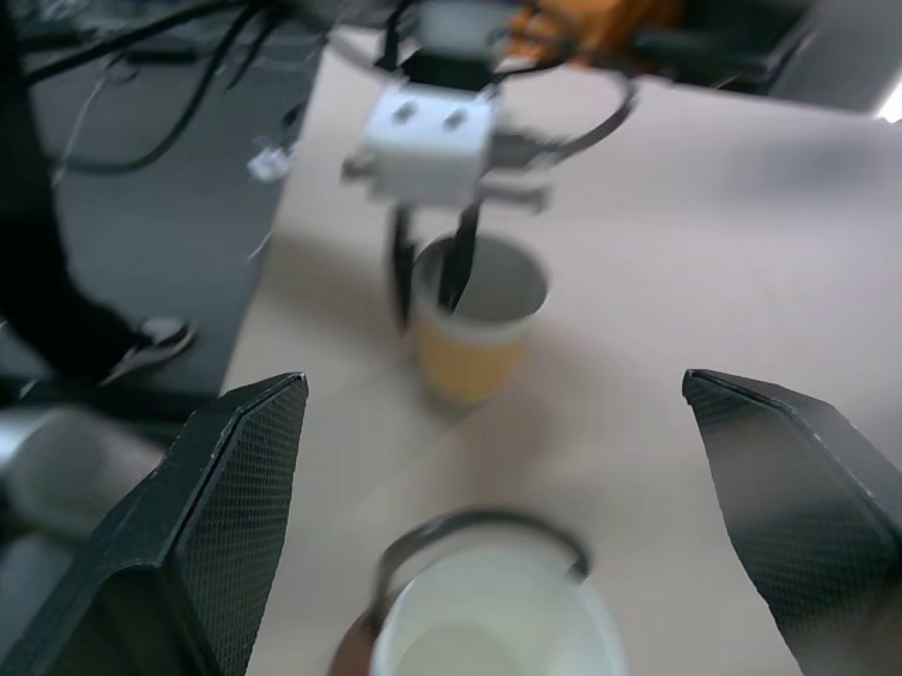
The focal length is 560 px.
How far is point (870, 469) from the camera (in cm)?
6.4
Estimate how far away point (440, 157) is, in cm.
20.4
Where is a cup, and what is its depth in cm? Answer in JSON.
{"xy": [468, 345], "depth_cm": 28.7}
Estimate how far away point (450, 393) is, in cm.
32.6
